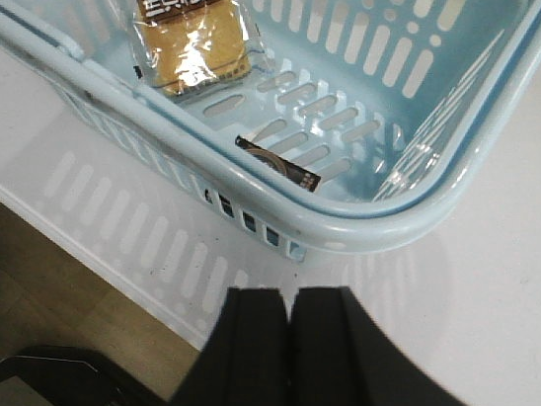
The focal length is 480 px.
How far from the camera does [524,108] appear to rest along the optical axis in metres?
0.43

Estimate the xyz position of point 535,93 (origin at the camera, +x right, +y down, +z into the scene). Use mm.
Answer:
(242, -100, 442)

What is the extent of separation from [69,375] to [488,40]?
105.1 centimetres

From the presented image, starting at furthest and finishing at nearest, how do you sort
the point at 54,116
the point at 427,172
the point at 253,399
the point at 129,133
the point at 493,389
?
the point at 54,116
the point at 493,389
the point at 129,133
the point at 427,172
the point at 253,399

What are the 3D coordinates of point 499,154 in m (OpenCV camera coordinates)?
(0.197, -0.042, 0.417)

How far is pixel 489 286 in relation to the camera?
0.37 m

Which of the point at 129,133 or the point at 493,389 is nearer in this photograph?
the point at 129,133

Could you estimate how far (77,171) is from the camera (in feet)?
1.30

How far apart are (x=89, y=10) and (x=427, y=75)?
0.27m

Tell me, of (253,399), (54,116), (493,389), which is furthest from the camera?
(54,116)

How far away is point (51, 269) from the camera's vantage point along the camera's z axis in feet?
3.83

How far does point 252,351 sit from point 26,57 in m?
0.20

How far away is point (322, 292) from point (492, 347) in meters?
0.30

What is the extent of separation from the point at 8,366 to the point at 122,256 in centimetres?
86.2

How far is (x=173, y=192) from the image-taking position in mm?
393

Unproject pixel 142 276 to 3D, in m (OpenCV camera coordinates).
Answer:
(-0.096, 0.055, 0.368)

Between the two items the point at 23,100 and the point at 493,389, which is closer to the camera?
the point at 493,389

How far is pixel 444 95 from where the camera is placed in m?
0.35

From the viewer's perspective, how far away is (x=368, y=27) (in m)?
0.37

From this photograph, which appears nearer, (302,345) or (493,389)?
(302,345)

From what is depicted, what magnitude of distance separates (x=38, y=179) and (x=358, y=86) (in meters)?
0.28

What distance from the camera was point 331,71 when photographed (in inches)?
16.81

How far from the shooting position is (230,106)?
41.6 cm
